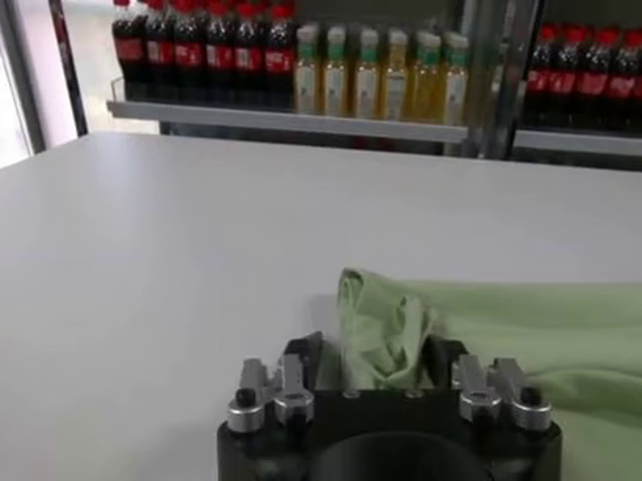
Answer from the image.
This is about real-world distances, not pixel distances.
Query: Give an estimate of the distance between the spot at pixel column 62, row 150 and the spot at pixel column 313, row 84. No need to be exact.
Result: about 67 centimeters
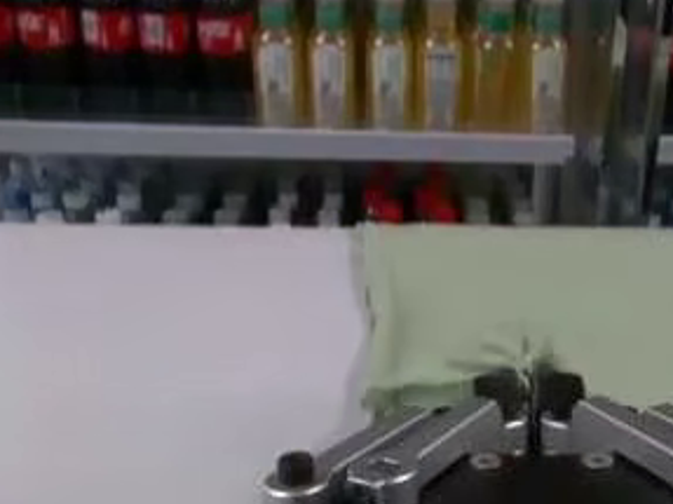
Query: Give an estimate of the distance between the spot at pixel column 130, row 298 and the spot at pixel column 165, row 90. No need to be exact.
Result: about 66 centimeters
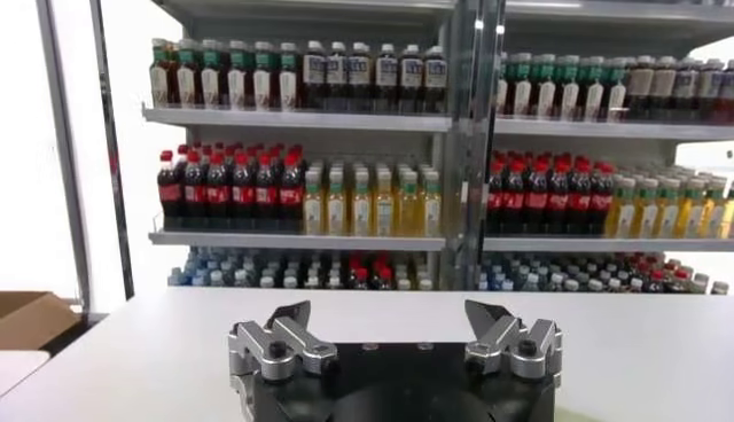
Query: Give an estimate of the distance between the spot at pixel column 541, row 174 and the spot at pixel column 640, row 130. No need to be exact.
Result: about 32 centimeters
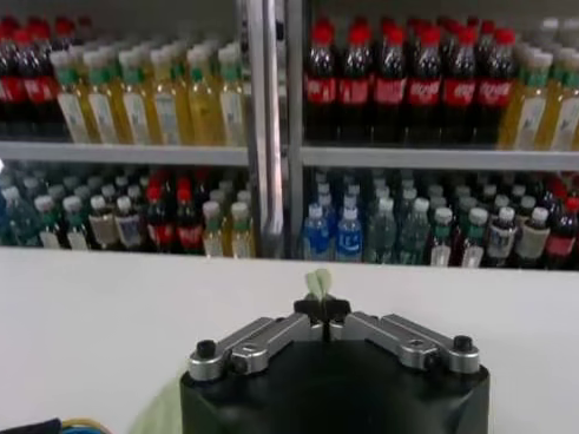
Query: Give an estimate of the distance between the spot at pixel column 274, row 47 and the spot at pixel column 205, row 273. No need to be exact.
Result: about 47 centimeters
